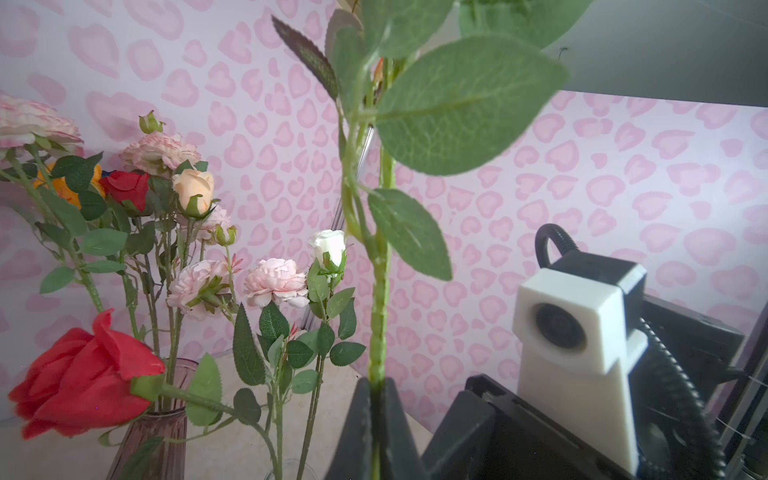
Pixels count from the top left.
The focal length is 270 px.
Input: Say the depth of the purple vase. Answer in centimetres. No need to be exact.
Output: 33 cm
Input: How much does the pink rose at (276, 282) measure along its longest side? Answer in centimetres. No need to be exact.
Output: 7 cm
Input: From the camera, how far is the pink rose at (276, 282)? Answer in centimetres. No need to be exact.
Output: 30 cm
